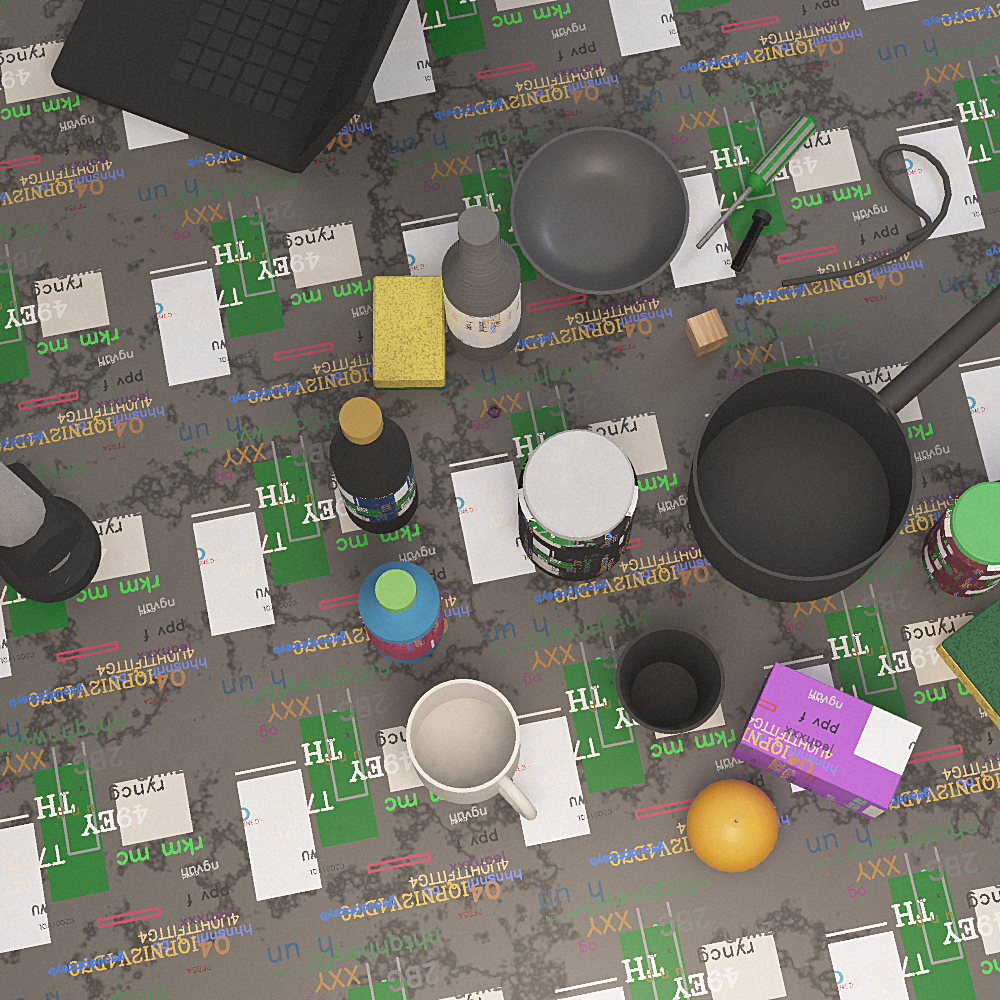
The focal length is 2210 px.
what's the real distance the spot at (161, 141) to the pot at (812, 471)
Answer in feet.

around 2.0 feet

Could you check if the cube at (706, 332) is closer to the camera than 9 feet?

yes

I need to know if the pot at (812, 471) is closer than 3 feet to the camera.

no

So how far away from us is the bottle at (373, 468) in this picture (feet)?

around 5.3 feet

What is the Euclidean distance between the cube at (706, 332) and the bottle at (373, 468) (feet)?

around 1.1 feet

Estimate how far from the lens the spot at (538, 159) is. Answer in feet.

around 5.9 feet

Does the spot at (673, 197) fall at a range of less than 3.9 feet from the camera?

no

